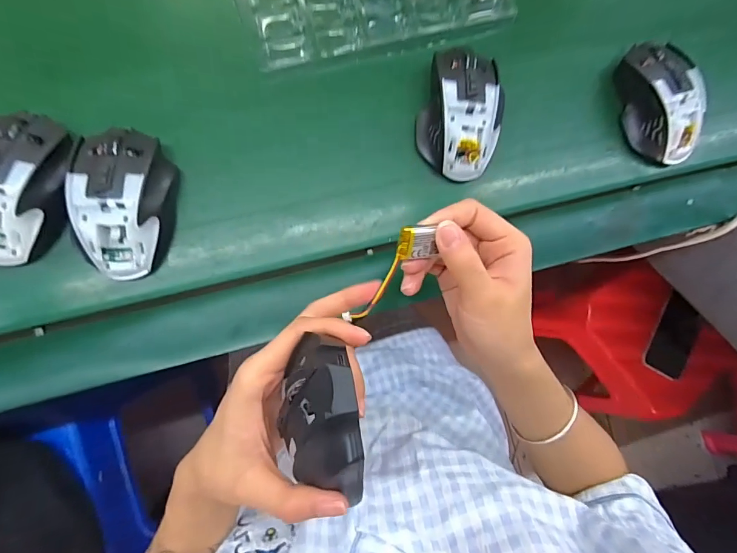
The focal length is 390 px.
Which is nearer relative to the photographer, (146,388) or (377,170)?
(377,170)

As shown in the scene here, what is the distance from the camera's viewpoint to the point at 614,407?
785mm

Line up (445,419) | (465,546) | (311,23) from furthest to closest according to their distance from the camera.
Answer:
(445,419)
(311,23)
(465,546)

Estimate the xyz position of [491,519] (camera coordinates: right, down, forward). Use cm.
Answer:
(7.9, 15.7, 25.3)

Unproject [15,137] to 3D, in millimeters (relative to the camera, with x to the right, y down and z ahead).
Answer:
(-265, -104, 295)

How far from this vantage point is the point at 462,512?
26.1 cm

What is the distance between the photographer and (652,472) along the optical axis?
1342 millimetres

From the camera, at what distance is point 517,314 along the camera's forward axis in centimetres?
25.1

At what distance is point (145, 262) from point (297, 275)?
0.12 metres

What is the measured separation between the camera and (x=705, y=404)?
3.854ft

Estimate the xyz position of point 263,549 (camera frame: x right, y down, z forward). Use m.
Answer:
(-0.076, 0.197, 0.285)

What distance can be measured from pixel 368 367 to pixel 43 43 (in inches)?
24.69

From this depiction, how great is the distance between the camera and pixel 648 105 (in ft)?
1.22

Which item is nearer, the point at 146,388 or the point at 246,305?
the point at 246,305

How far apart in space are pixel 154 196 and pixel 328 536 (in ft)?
0.92

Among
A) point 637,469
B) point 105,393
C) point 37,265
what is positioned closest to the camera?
point 37,265

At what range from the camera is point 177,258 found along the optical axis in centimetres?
33.1

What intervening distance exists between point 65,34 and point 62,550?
66.2cm

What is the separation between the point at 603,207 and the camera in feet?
1.24

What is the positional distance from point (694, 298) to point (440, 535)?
1.578 ft

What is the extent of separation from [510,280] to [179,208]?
0.891 feet

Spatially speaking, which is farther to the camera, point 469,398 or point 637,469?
point 637,469

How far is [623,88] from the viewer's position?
38.8 cm
